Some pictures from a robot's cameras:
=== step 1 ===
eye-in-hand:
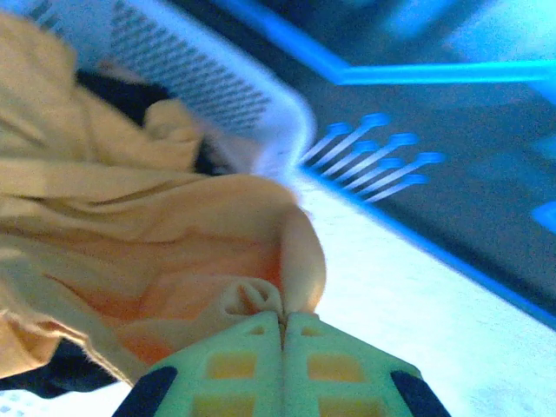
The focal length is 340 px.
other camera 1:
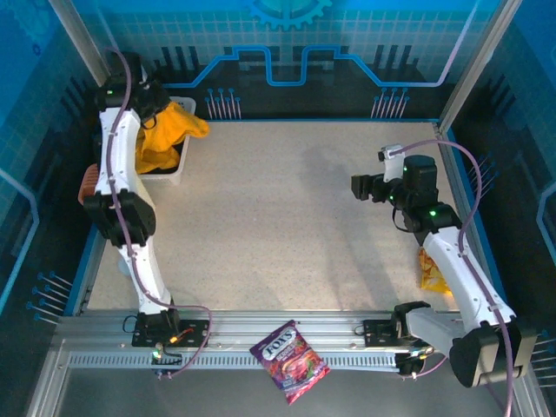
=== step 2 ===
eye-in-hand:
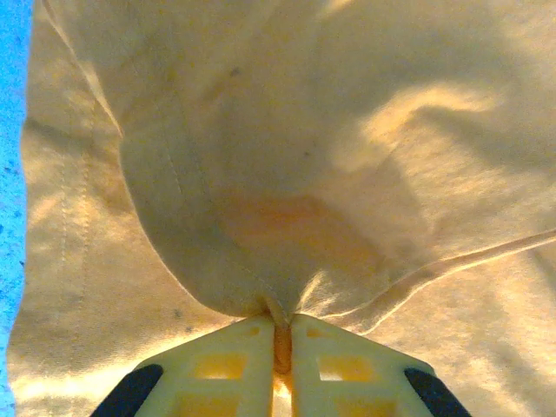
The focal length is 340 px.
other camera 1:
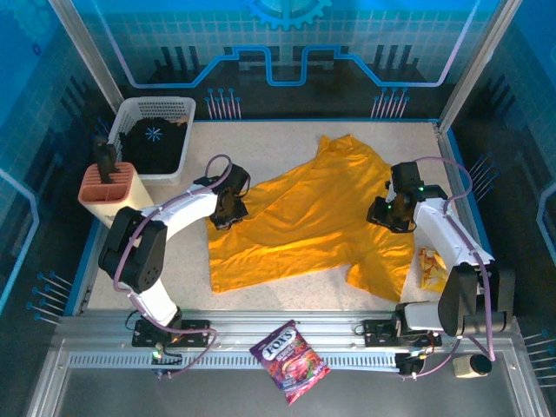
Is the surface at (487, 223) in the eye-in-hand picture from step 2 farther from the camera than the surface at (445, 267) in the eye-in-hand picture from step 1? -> no
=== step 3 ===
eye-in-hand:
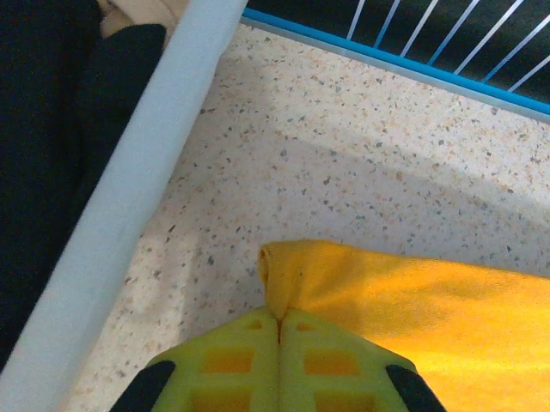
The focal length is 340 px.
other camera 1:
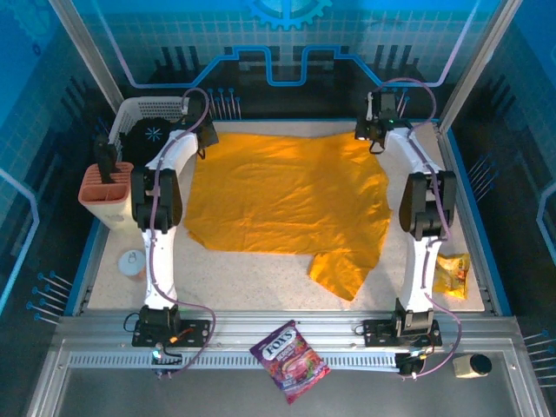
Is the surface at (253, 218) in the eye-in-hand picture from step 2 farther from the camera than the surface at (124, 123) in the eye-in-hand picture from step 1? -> no
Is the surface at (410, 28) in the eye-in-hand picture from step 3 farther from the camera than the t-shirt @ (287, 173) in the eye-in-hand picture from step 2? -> yes
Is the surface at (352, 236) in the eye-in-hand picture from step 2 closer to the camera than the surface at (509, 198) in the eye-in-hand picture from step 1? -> yes
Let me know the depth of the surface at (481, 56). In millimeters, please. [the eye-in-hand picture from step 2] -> 122
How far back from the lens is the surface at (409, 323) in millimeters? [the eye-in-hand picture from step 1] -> 444
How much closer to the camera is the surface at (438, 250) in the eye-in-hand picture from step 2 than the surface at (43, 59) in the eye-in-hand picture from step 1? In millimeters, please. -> 123
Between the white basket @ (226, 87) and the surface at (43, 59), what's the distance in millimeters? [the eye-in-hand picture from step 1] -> 150
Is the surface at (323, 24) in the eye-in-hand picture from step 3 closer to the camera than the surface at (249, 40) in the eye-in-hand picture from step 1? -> yes
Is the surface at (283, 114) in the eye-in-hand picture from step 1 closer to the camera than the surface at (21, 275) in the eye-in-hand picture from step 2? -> no
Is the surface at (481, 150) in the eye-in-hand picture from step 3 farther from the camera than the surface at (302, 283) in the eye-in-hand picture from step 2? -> yes
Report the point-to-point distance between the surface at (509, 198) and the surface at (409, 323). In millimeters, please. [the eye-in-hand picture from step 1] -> 198
